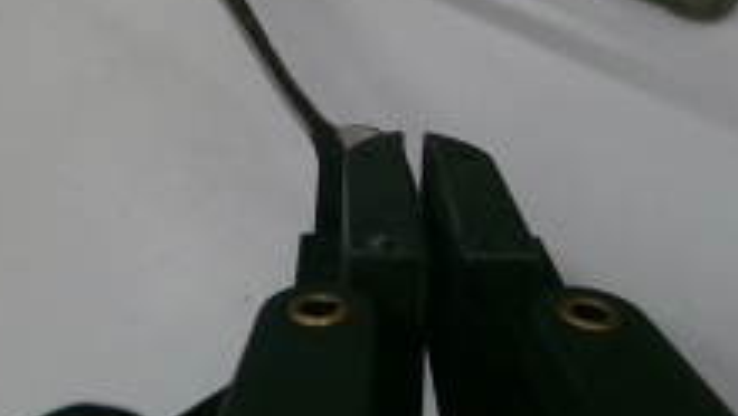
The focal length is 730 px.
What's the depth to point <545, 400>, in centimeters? It's 6.7 centimeters away.
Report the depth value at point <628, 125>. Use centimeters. Roughly 18.7 centimeters.
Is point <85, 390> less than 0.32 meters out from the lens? Yes.
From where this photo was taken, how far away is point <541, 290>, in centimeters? Point <541, 290> sits about 7.7 centimeters away.
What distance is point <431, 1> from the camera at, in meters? I'd say 0.221 meters.
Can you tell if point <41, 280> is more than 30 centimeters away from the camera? No.
